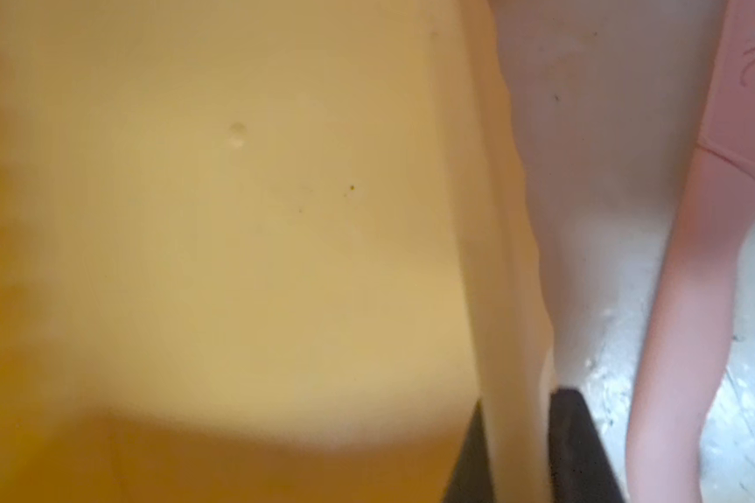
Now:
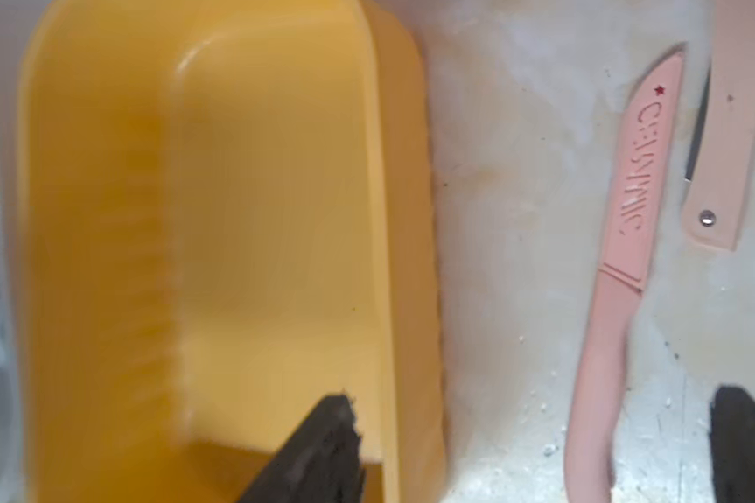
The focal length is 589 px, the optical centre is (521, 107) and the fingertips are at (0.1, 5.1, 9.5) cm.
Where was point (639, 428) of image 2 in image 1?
[750, 398]
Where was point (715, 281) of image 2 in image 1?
out of view
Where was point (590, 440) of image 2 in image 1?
[671, 422]
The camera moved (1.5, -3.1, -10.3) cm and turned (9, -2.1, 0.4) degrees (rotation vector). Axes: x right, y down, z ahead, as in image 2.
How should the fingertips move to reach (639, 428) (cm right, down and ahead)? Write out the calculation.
Match in image 1: (750, 398)
Lens distortion: small
With the camera's turn undone = (750, 398) rotated by (-9, 2.1, -0.4) degrees = (802, 528)
Disparity in x = 802 - 639 = 163 px
Pixels from centre = 802 - 521 = 281 px
Depth = (focal length * move right - pixels from centre * move ahead) / disparity = (589 * 1.5 - 281 * (-10.3)) / 163 = (883.5 - (-2894.3)) / 163 = 3777.8 / 163 = 23.2 cm
Right of the camera: about 4.7 cm
Down from the camera: about 11.9 cm
From the fingertips = (right, down, depth) - fingertips = (4.7, 11.9, 23.2) - (0.1, 5.1, 9.5) = (4.6, 6.8, 13.7) cm
Is that point where the fingertips would close? no
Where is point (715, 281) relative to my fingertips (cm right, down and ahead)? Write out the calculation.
Match in image 1: out of view, so can't triangulate
Estimated depth: about 22.8 cm
Right of the camera: about 7.5 cm
Down from the camera: about 6.3 cm
From the fingertips = (right, down, depth) - fingertips = (7.5, 6.3, 22.8) - (0.1, 5.1, 9.5) = (7.4, 1.2, 13.3) cm
Is that point where the fingertips would close? no
